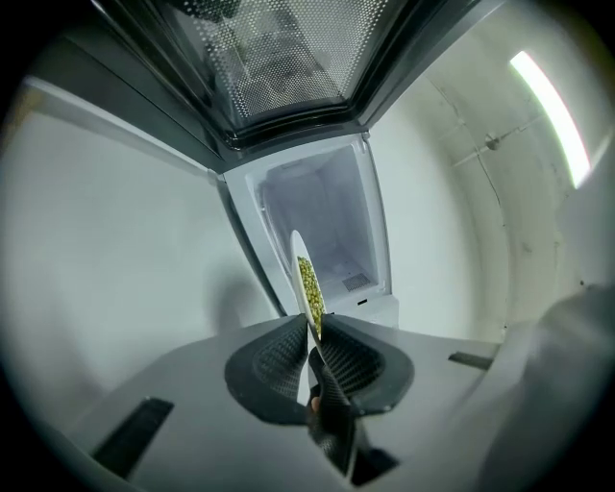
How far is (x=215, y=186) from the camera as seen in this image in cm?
19.2

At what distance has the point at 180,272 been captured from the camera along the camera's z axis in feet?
0.302

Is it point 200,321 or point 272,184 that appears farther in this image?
point 272,184

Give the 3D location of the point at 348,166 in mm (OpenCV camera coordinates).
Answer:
(72, -144, 242)

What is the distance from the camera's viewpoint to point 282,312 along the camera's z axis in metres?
0.306

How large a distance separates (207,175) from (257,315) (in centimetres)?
21.8

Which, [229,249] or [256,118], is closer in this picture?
[256,118]

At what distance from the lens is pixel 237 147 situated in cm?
13.7

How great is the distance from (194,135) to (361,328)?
19.6 centimetres

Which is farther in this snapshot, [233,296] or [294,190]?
[294,190]

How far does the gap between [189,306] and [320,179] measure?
1.514ft

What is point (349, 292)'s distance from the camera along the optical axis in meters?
0.304

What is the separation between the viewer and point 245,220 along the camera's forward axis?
0.711 ft

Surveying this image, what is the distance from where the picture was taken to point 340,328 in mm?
82

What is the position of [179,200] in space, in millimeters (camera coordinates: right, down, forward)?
(-125, -43, 109)

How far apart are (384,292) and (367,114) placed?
1.096ft

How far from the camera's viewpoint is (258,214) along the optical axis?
218 millimetres
